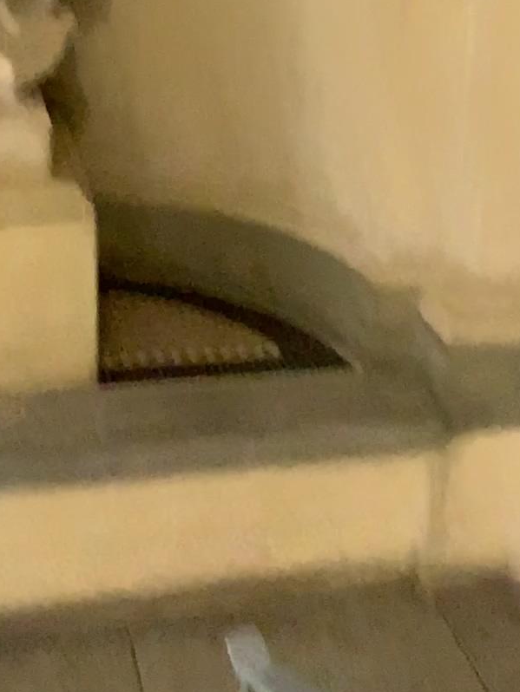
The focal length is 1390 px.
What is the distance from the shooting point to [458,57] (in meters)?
3.17

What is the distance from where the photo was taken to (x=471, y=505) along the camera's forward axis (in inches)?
135

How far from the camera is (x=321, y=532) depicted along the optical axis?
340 cm

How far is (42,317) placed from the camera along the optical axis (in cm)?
327

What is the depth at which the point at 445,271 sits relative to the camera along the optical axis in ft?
11.1

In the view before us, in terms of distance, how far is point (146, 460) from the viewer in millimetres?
3150

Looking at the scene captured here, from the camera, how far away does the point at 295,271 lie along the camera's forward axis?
3.74 m

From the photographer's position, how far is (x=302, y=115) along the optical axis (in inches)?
143

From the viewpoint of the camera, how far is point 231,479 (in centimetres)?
325
